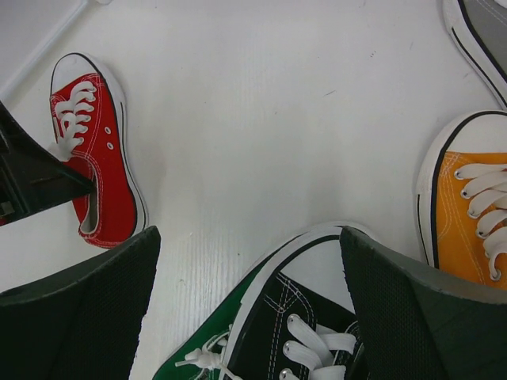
the green shoes seen at (230, 333) vs the black shoe seen at (309, 324) nearest fingers:
The black shoe.
